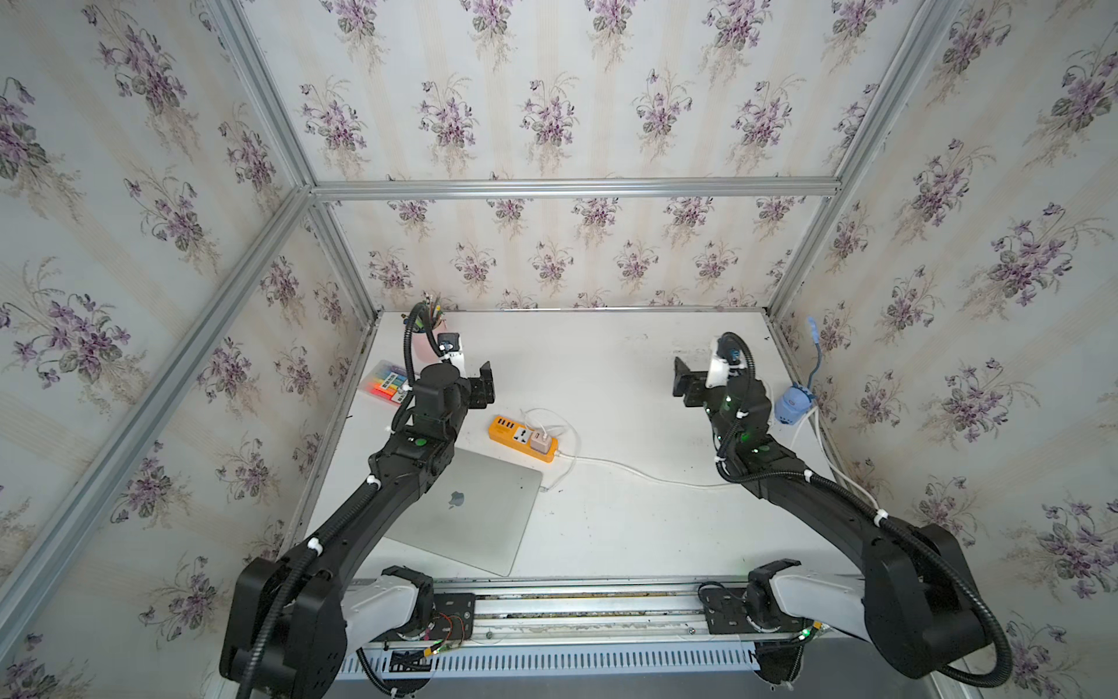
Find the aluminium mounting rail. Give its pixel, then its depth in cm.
(444, 614), 73.4 cm
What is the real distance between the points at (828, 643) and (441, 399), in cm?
75.3
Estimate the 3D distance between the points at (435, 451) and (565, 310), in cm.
73.5
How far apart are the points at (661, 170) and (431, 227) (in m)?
0.567
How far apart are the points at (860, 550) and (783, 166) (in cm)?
82.9
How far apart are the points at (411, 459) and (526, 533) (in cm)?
36.4
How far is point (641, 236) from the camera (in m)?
1.095
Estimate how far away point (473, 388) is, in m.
0.731
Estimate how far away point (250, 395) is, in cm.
79.5
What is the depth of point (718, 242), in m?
1.115
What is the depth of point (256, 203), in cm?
80.7
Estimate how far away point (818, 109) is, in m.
0.871
